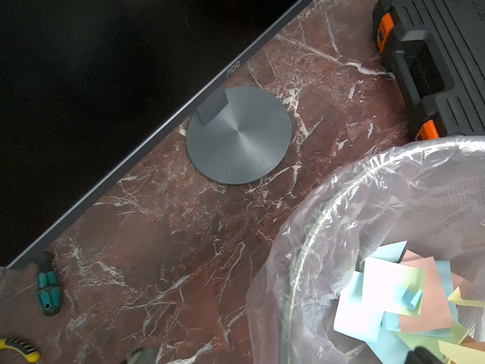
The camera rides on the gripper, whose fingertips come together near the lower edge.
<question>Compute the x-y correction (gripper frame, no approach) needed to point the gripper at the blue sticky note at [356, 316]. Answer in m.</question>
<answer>The sideways and vertical offset from the gripper's axis to the blue sticky note at [356, 316] is 0.088 m to the right and 0.150 m down.</answer>
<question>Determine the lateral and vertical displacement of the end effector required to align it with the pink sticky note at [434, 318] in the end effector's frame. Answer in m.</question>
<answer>Go 0.160 m to the right and 0.129 m down.</answer>
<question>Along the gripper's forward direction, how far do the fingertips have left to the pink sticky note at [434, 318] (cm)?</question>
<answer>The pink sticky note at [434, 318]: 13.2 cm.</answer>
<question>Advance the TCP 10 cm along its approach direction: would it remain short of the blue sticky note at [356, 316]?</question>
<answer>yes</answer>
